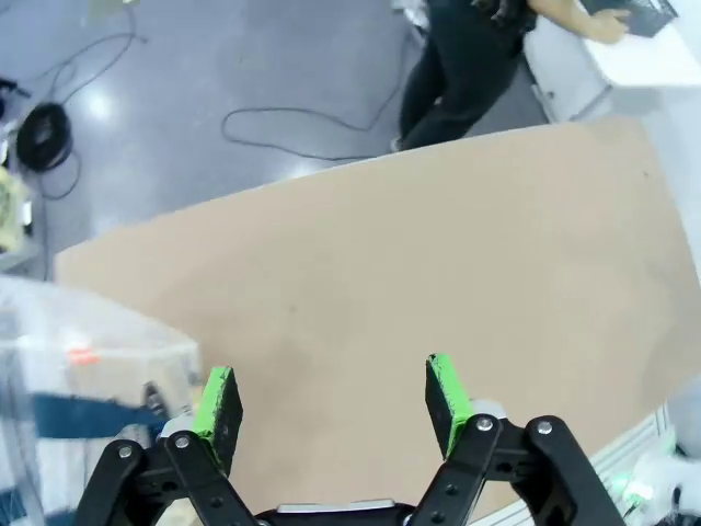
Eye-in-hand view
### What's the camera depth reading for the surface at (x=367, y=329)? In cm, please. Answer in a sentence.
The camera is separated from the surface at (x=367, y=329) by 55.9 centimetres.

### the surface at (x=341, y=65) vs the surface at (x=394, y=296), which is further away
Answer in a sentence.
For the surface at (x=341, y=65) versus the surface at (x=394, y=296), the deeper object is the surface at (x=341, y=65).

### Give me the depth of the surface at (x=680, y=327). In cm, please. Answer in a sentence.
The z-distance from the camera to the surface at (x=680, y=327) is 61.4 centimetres.

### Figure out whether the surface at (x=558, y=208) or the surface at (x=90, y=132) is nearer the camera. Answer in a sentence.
Between the surface at (x=90, y=132) and the surface at (x=558, y=208), the one that comes first in depth is the surface at (x=558, y=208).

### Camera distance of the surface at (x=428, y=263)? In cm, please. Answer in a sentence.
From where the picture was taken, the surface at (x=428, y=263) is about 58.5 centimetres away.

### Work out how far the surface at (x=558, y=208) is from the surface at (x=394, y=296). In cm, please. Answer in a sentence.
Between the surface at (x=558, y=208) and the surface at (x=394, y=296), the distance is 33.8 centimetres.

